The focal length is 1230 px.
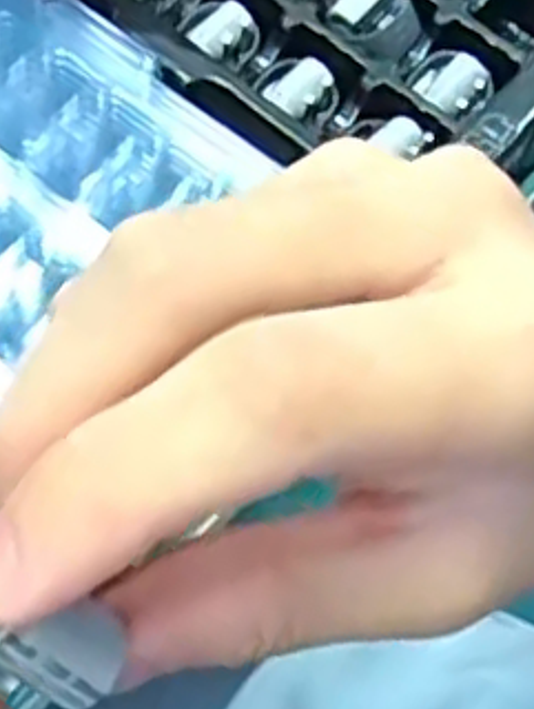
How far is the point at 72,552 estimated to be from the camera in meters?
0.14

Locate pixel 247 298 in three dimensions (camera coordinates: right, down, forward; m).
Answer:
(-0.003, -0.007, 0.158)

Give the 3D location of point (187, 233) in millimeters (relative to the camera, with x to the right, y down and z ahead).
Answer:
(-10, -15, 157)

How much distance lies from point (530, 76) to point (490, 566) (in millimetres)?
221

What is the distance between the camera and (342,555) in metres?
0.18

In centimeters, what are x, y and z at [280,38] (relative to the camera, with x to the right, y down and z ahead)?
(0.4, -9.9, 37.9)

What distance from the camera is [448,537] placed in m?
0.18

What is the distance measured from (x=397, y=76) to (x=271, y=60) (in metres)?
0.04

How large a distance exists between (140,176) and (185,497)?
0.20 metres

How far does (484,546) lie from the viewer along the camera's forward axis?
185 millimetres

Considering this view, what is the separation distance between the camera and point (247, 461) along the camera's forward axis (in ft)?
0.47

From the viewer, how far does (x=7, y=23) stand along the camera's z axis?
0.33 meters

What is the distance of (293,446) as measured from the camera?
144 mm

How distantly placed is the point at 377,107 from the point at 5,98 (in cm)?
11.4

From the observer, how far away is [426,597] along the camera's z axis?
0.19 m

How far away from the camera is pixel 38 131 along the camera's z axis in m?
0.33

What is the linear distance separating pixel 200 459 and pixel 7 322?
0.17 metres

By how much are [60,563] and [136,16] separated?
0.846ft
